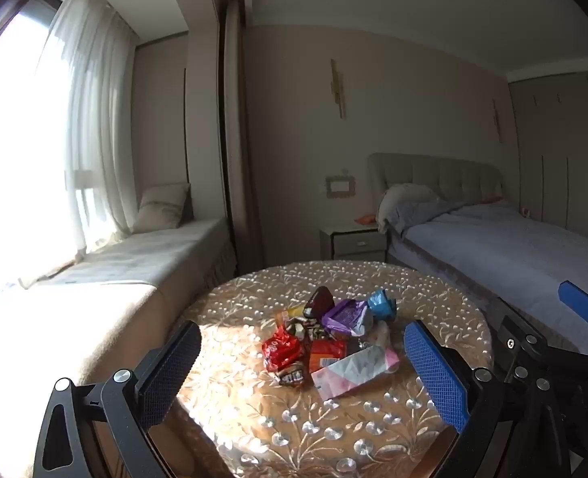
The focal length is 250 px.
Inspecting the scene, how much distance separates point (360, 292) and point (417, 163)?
6.557 feet

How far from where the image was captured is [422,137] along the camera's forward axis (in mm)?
2144

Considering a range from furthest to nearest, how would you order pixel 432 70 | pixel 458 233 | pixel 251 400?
1. pixel 432 70
2. pixel 458 233
3. pixel 251 400

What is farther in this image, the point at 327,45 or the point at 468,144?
the point at 468,144

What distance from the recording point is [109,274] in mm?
615

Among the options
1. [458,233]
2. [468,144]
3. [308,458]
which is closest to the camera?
[308,458]

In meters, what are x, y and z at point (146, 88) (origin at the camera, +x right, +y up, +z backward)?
(-1.151, 1.194, -1.423)

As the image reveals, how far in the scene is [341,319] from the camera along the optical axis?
0.391 metres

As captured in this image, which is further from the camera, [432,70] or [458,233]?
[432,70]

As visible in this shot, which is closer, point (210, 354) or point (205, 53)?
point (210, 354)

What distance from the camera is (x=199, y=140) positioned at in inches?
61.20

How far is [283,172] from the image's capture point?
6.776 ft

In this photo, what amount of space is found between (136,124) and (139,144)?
17.2 cm

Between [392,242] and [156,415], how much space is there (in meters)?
1.950

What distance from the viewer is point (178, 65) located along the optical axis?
4.669 ft

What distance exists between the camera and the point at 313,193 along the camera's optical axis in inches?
84.17

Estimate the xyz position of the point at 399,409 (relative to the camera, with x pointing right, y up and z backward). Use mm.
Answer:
(147, -235, -265)

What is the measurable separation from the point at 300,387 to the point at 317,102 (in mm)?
2186

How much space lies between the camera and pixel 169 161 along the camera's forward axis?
1596mm

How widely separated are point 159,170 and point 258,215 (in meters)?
0.910

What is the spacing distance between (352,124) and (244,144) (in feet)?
3.383

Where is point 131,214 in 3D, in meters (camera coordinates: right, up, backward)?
(-1.166, 0.195, -1.516)

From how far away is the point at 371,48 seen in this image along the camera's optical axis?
6.181 ft
